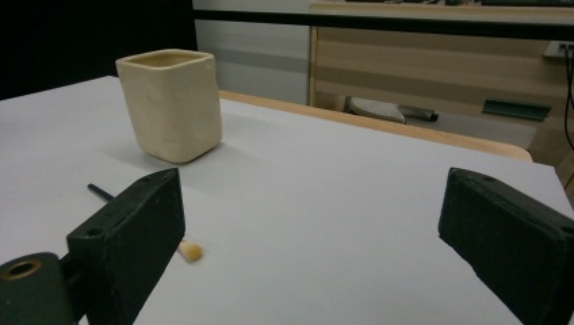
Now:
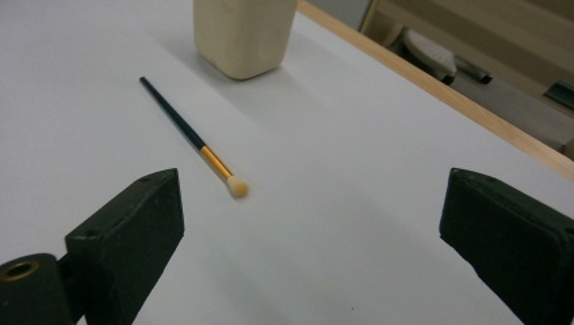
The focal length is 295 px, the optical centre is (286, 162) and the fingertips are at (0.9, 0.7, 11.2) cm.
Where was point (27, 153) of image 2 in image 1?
out of view
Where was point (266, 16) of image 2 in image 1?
[190, 101]
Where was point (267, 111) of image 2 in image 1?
[215, 180]
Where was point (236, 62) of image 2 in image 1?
[175, 147]
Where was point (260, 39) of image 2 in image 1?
[192, 121]
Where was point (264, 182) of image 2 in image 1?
[219, 239]
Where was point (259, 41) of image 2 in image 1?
[191, 123]
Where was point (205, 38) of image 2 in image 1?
[145, 137]
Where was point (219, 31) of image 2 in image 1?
[154, 125]
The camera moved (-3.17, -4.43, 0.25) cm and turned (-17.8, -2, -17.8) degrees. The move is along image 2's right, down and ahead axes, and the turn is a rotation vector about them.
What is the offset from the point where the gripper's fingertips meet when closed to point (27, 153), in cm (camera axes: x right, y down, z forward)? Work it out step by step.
Match in image 1: out of view, so can't triangulate
Estimated depth ≈ 20.3 cm
Right of the camera ≈ -18.0 cm
Down from the camera ≈ -0.6 cm
Offset = (right, down, depth) - fingertips = (-18.0, -0.6, 20.3) - (0.9, 0.7, 11.2) = (-18.9, -1.3, 9.1) cm
Between the fingers? no
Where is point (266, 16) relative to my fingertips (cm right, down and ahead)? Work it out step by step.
Match in image 1: (190, 101)
Lens distortion: small
Corrected for the turn = (190, 101) rotated by (17.8, 2, 17.8) degrees = (230, -32)
Disparity in y = -32 - 16 = -48 px
Pixels from centre = -32 - 162 = -194 px
Depth = (focal length × move down - pixels from centre × move ahead) / disparity = (295 × (-4.43) - (-194) × 0.25) / (-48) = (-1306.85 - (-48.5)) / (-48) = -1258.35 / (-48) = 26.2 cm
Right of the camera = (x - centre x) × depth / focal length = (266 - 286) × 26.2 / 295 = -1.8 cm
Down from the camera = (y - centre y) × depth / focal length = (16 - 162) × 26.2 / 295 = -13.0 cm
Offset = (right, down, depth) - fingertips = (-1.8, -13.0, 26.2) - (0.9, 0.7, 11.2) = (-2.7, -13.7, 15.0) cm
Between the fingers? no
